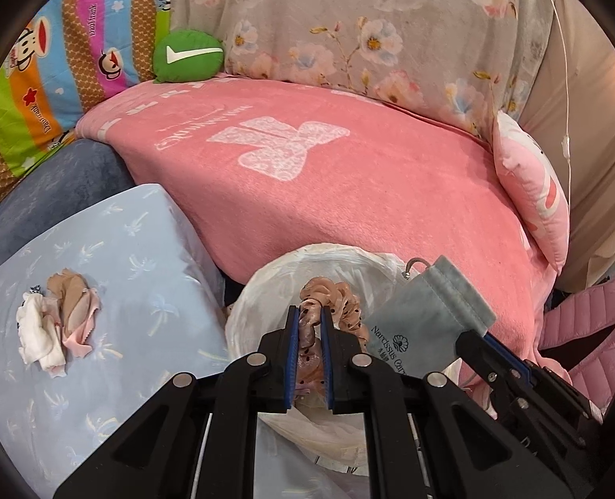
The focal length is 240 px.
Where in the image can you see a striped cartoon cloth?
[49,80]

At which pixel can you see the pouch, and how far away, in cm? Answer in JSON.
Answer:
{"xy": [425, 309], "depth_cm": 14.7}

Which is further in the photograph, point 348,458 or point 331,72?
point 331,72

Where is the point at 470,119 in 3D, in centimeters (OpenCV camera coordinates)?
(55.1, -44.5, 60.1)

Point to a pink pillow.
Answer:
(532, 198)

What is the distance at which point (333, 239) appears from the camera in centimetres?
31.8

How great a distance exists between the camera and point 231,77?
2.915 ft

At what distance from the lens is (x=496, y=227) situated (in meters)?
0.355

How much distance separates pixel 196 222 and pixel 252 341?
29.0 cm

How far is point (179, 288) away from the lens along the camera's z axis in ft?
0.854

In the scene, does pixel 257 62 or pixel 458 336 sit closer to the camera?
pixel 458 336

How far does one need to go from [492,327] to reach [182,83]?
3.990 feet

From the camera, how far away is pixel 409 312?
15.5 centimetres

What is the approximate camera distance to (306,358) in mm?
115

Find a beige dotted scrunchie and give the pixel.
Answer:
[334,305]

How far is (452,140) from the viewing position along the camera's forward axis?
1.928 feet

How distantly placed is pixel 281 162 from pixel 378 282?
0.238 metres

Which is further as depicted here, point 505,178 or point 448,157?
point 448,157

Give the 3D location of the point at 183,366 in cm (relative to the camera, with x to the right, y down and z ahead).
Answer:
(-12.5, 11.8, 20.1)

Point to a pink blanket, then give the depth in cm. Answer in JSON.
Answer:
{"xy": [346, 171], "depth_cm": 39.2}

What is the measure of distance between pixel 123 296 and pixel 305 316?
25.9 cm

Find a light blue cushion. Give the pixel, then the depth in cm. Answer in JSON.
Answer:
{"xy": [120, 254], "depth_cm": 27.5}

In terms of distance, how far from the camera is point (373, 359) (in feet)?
0.250
